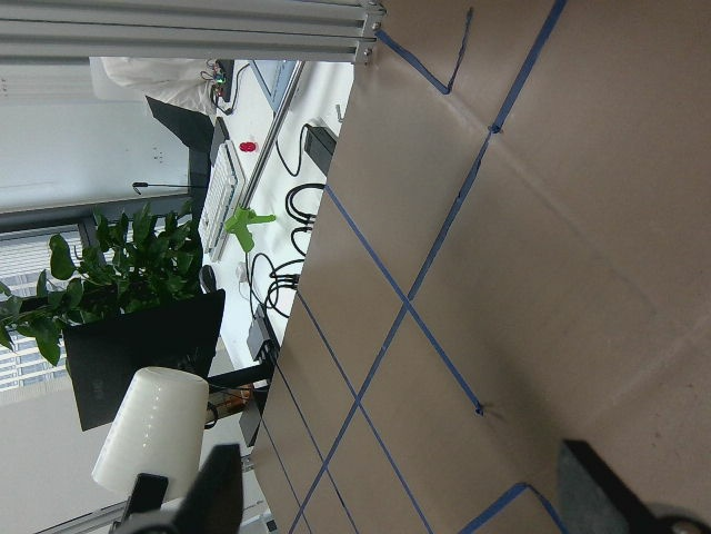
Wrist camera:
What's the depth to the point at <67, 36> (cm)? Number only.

43.7

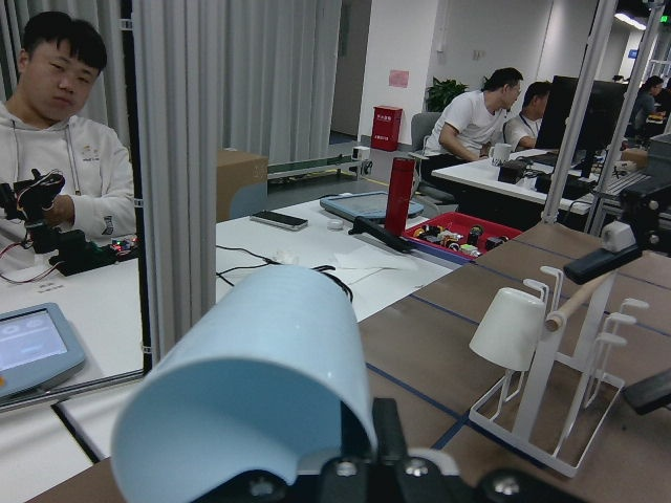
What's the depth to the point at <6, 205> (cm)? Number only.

96.4

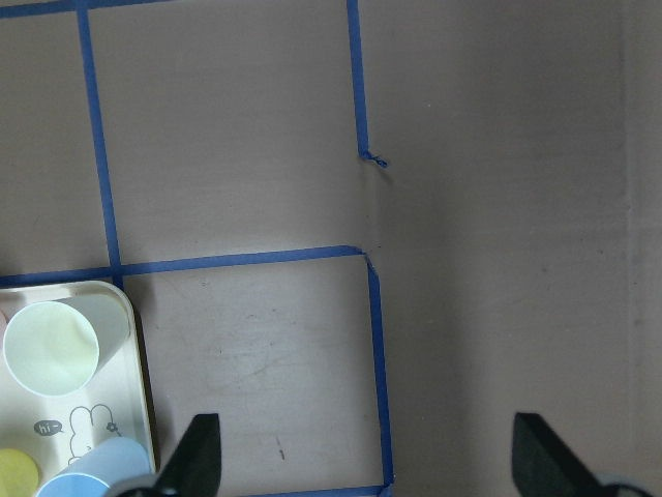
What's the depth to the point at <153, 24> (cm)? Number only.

42.2

